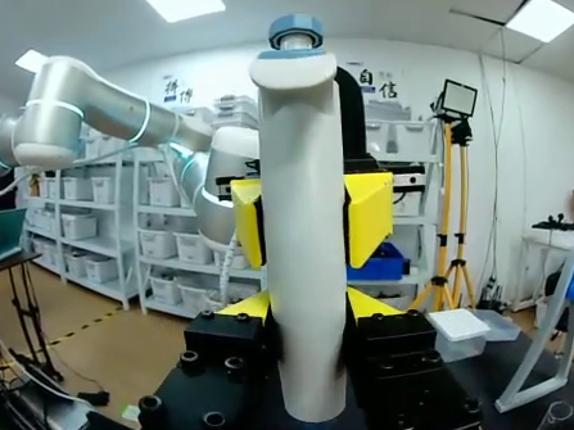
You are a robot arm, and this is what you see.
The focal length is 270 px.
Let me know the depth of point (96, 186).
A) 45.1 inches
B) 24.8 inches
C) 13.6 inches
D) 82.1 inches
D
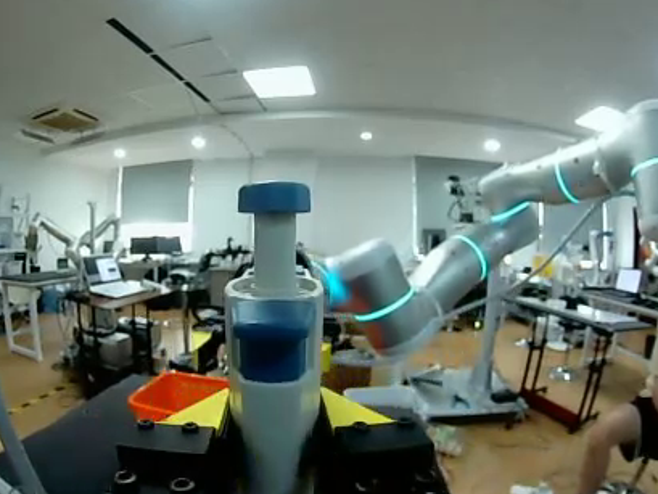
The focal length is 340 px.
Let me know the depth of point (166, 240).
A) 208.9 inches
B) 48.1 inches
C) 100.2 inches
A
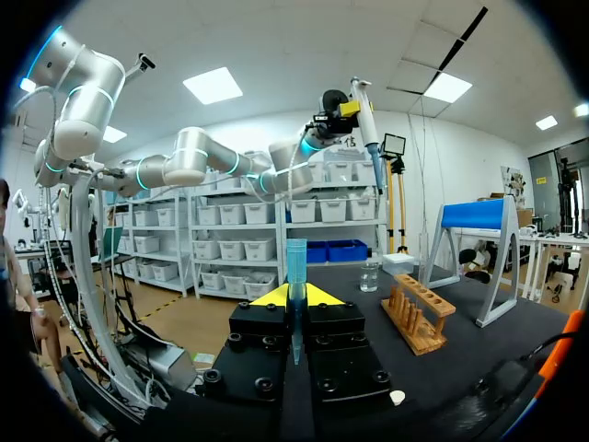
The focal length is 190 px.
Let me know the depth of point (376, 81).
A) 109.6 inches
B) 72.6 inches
B
